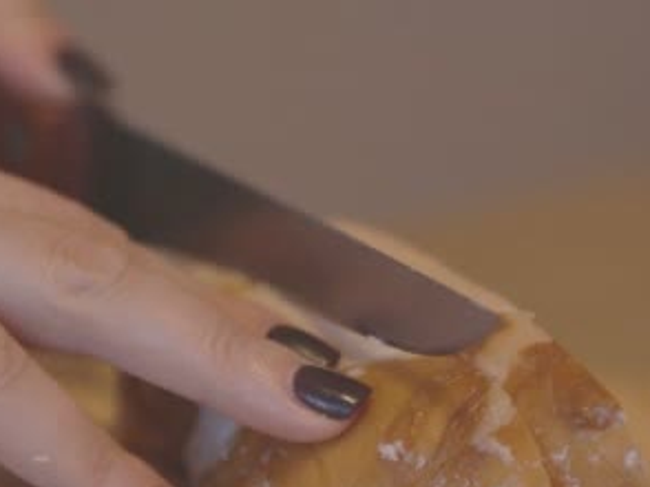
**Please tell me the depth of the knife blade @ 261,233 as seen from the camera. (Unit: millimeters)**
502 millimeters

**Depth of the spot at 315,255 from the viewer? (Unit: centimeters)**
48.7 centimeters

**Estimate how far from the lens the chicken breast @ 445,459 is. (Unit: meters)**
0.440 meters

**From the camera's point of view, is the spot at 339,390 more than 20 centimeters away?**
yep

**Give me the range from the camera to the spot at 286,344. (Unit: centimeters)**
46.6 centimeters

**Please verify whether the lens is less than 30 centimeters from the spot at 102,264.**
nope

